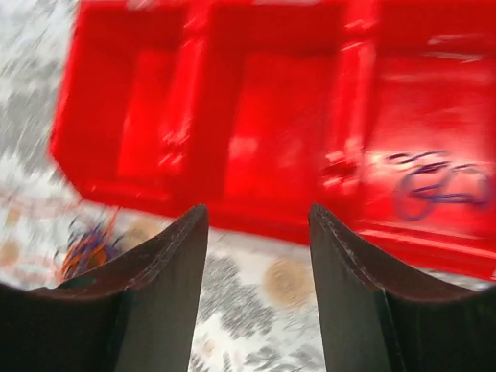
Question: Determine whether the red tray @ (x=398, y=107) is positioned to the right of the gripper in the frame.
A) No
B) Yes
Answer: B

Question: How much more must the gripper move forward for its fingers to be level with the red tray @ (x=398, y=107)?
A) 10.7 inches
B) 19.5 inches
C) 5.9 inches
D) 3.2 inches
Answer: C

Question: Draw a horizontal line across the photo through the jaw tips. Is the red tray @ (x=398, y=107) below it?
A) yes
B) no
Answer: B

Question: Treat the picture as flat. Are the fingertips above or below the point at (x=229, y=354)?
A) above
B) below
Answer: A

